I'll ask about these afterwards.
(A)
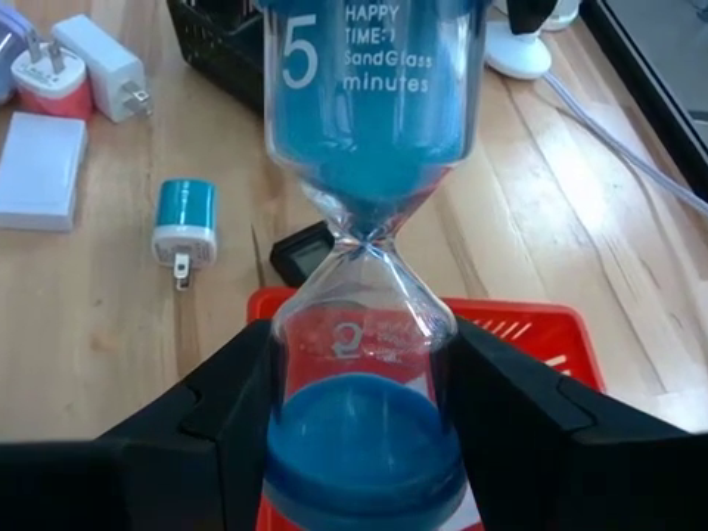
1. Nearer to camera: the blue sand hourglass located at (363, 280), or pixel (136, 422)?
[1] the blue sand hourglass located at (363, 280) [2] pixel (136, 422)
2
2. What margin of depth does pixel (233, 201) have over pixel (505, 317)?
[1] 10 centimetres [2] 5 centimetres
2
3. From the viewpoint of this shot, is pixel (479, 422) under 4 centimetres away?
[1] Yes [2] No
2
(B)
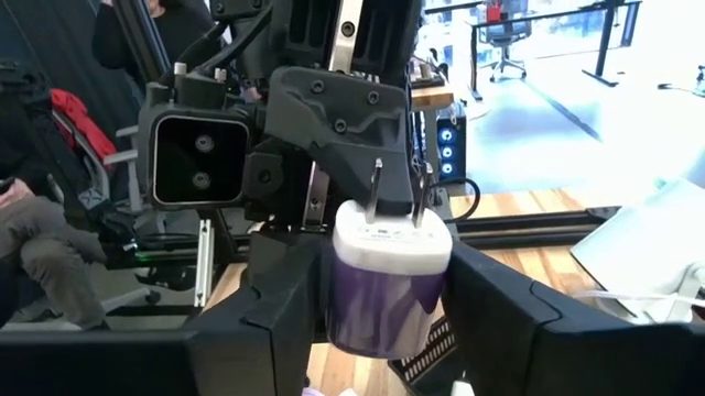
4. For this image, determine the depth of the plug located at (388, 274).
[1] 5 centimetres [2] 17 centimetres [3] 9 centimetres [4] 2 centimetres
3
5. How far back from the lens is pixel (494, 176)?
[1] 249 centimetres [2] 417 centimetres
1
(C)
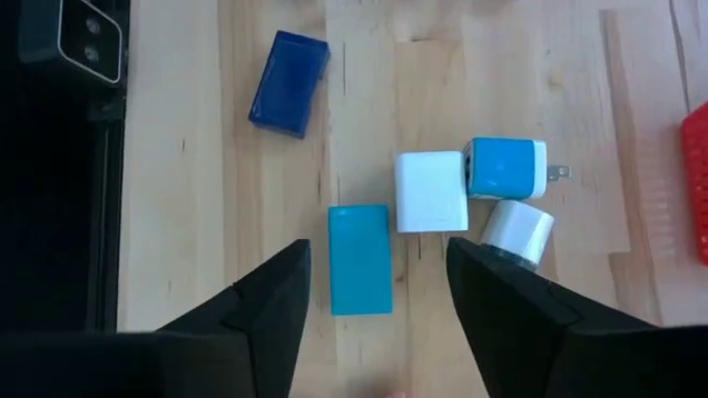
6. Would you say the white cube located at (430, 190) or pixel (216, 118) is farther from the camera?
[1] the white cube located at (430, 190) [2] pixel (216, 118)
2
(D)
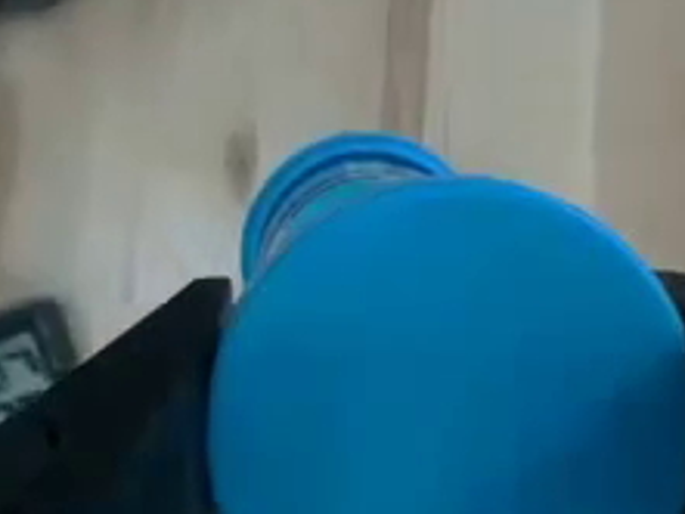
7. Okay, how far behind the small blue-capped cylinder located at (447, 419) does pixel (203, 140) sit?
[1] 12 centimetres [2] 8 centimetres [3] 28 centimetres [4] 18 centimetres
4
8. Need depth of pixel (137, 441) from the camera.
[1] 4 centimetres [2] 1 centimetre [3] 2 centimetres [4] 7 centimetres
4
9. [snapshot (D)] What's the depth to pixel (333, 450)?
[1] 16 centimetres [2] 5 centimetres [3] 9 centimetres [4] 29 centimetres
3
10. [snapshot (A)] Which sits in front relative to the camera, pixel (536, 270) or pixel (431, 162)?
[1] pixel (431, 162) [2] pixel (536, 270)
1
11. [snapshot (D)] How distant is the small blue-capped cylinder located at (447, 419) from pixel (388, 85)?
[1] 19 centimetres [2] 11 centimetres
1
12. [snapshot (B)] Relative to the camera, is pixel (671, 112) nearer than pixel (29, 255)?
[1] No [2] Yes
1
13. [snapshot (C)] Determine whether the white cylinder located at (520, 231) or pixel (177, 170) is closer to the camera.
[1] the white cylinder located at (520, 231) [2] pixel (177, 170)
1
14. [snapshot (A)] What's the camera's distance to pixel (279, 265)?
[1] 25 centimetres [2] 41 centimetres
1
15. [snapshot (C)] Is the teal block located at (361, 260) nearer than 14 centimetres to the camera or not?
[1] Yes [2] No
2
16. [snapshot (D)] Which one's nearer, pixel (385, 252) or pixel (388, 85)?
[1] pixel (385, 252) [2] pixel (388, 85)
1
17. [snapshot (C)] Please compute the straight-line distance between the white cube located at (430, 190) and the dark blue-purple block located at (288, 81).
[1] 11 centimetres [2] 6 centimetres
1
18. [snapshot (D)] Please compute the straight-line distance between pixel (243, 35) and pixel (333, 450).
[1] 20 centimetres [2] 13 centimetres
1
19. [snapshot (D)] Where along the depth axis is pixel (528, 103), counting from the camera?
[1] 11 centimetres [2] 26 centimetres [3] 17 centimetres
2
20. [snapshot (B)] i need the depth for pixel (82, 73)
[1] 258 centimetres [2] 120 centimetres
1
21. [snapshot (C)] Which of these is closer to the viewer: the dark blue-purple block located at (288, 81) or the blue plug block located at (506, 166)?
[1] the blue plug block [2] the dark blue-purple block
1
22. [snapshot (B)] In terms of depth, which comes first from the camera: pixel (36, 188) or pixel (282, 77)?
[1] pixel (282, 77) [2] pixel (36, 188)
1
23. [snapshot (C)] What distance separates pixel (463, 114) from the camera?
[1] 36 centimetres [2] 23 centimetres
2
